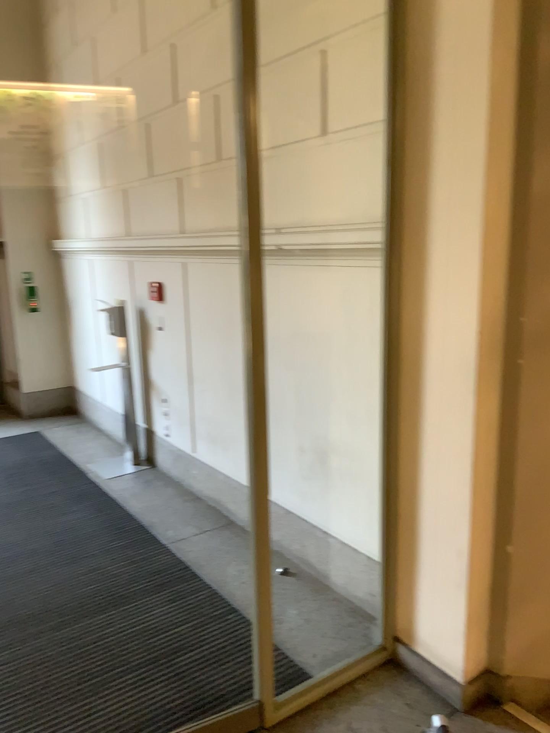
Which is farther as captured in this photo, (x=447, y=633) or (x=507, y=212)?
(x=447, y=633)

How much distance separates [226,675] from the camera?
2.51 metres

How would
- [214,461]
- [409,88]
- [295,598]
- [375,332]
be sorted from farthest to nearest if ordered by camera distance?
[214,461]
[295,598]
[375,332]
[409,88]

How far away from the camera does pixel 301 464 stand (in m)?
3.18

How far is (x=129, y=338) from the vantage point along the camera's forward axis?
4586 millimetres

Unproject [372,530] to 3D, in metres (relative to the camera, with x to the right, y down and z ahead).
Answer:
(0.45, 0.79, 2.80)

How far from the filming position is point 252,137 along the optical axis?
317cm

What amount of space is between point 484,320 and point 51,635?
235cm

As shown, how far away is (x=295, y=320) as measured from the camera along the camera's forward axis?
3086 millimetres

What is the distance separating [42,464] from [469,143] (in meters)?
4.13

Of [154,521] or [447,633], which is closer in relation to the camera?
[447,633]

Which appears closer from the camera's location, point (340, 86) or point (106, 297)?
point (340, 86)

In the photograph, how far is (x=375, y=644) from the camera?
2621 mm

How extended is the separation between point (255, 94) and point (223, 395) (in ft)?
5.63

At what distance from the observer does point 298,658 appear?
2.54m

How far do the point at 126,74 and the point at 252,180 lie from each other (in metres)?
2.09

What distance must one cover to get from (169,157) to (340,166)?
1558mm

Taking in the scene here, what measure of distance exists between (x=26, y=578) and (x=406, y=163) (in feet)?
9.29

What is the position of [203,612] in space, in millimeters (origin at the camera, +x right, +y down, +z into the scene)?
(-340, 1229, 2941)

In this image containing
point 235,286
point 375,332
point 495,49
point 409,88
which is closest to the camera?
point 495,49

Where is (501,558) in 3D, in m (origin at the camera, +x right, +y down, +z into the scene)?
(0.87, 0.76, 2.32)

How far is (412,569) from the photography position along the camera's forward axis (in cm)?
249

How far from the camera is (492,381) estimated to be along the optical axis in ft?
7.04
